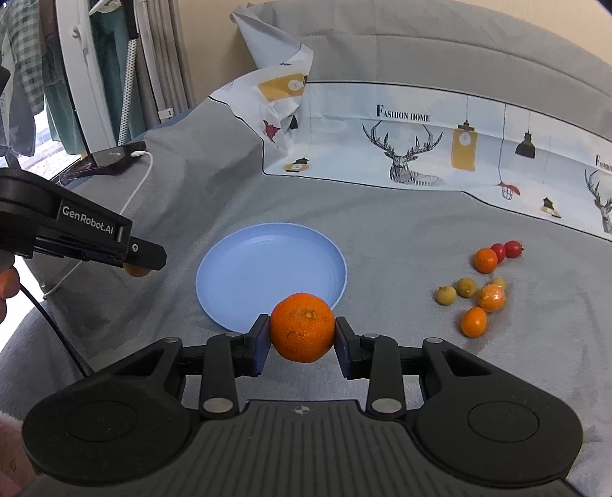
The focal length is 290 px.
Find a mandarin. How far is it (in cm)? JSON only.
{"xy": [301, 332], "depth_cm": 11.9}
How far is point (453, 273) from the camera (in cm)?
37.3
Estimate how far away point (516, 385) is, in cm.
5.4
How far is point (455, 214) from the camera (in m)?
0.463
